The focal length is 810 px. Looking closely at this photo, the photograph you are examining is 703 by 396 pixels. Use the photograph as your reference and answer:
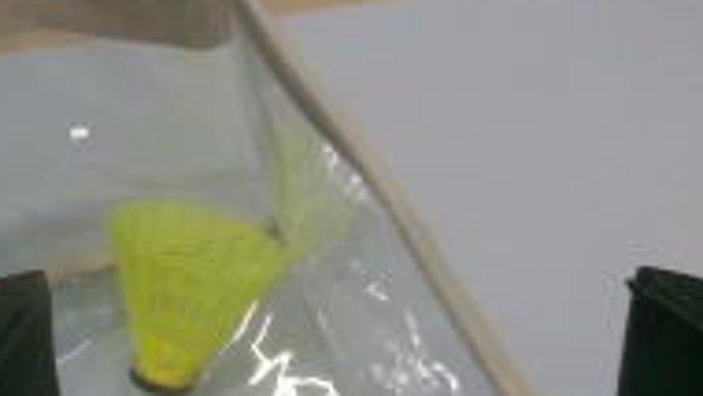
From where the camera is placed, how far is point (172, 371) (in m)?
0.290

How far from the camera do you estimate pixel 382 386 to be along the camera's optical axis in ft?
1.130

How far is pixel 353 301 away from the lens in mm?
362

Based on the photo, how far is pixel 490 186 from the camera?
41.1cm

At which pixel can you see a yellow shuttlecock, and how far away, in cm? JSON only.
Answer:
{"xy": [183, 286], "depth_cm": 28.0}

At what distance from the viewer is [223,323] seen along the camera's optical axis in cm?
28.9

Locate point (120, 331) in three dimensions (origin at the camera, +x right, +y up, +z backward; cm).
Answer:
(-9.7, -5.6, -32.5)

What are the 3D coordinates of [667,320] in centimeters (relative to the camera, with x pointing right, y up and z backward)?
(3.5, -1.4, -9.4)

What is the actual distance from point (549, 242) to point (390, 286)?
3.44 inches

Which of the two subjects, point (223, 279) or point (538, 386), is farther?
point (538, 386)

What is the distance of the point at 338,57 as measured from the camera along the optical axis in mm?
427

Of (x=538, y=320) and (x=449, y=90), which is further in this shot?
(x=449, y=90)

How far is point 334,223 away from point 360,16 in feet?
0.422

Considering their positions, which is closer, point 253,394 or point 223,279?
point 223,279

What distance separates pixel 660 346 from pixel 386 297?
27.4 centimetres

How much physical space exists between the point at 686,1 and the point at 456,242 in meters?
0.237

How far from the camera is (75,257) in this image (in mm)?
325

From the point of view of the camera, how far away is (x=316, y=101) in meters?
0.155
